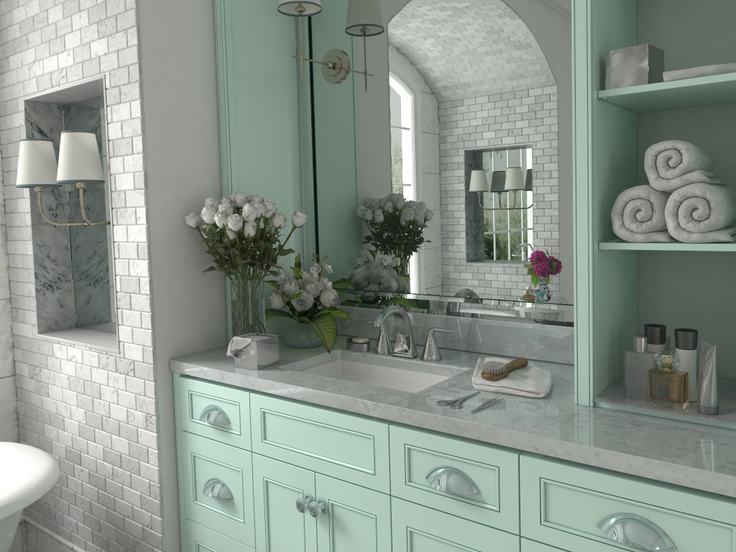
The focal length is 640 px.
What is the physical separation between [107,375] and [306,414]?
3.50ft

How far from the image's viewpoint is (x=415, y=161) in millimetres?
2586

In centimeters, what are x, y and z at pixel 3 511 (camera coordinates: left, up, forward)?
(122, -88, 213)

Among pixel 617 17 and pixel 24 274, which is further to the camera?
pixel 24 274

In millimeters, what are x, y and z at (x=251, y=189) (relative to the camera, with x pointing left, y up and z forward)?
(498, 257, 2732)

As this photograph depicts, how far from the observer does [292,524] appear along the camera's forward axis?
2130 millimetres

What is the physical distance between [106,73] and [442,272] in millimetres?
1539

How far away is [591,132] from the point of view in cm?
172

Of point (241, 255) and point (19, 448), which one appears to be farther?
point (19, 448)

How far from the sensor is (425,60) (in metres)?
2.52

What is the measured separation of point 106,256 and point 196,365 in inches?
35.0

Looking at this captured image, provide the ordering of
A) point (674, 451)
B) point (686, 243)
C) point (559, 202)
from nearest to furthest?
point (674, 451) → point (686, 243) → point (559, 202)

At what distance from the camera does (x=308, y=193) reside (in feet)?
9.64

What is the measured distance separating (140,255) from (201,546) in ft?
3.76

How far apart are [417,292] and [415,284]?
3cm

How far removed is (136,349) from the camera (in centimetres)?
250

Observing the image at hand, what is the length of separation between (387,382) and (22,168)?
1813mm

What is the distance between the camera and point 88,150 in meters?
2.55

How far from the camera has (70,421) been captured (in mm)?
2868

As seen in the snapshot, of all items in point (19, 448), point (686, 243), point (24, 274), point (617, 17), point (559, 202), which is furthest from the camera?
point (24, 274)

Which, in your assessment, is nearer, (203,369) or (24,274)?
(203,369)

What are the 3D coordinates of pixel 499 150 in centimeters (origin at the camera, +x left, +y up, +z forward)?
(-49, 36, 235)

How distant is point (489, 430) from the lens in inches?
64.4
